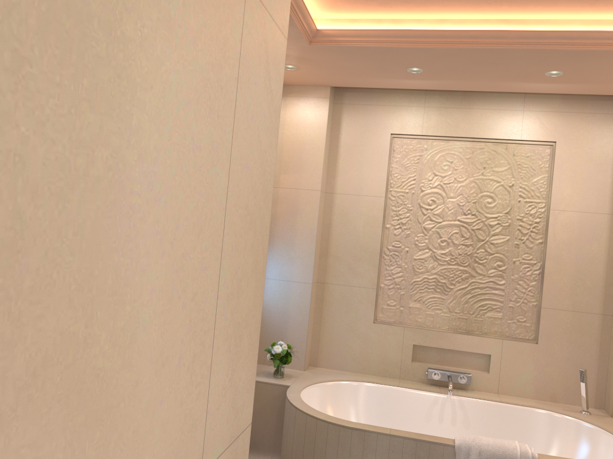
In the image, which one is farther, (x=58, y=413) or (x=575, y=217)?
(x=575, y=217)

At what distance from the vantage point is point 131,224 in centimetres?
46

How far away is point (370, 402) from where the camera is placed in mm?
3476

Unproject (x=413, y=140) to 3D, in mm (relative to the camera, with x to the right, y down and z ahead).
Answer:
(744, -620, 3678)

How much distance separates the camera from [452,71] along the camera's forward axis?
3.09 m

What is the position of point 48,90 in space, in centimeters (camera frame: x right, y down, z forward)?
(-17, -9, 35)

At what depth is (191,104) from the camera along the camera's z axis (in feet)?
1.82

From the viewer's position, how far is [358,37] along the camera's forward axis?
2806 mm

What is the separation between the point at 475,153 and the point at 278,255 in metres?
1.51

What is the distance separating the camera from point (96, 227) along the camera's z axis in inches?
16.3

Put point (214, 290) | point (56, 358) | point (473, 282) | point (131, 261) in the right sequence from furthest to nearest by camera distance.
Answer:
point (473, 282)
point (214, 290)
point (131, 261)
point (56, 358)

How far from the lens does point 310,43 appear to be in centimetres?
288

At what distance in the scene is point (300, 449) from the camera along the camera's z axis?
2.81 meters

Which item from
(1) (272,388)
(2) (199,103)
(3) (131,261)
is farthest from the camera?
(1) (272,388)

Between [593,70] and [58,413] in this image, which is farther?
[593,70]

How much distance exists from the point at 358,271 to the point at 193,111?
3217 mm

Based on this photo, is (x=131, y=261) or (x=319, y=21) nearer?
(x=131, y=261)

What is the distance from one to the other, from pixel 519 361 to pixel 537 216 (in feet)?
3.14

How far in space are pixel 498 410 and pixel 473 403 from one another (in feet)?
0.49

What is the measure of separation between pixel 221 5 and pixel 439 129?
320cm

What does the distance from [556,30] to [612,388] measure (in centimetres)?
216

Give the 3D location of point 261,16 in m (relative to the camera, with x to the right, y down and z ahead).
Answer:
(-0.06, -0.30, 0.74)

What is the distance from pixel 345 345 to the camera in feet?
12.2
